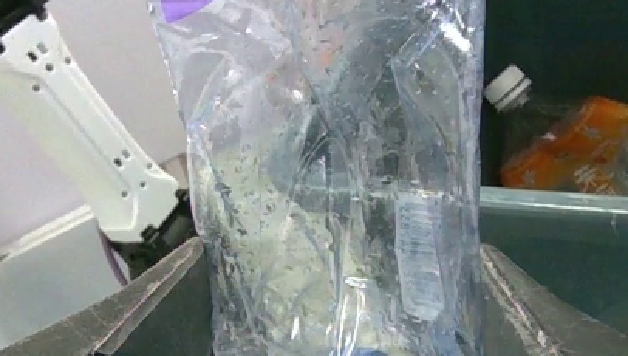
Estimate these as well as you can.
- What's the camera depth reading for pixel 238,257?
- 138 mm
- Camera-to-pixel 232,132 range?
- 134 mm
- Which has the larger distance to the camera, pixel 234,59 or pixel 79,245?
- Pixel 79,245
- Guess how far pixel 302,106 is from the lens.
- 131 mm
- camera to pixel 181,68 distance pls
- 133 mm
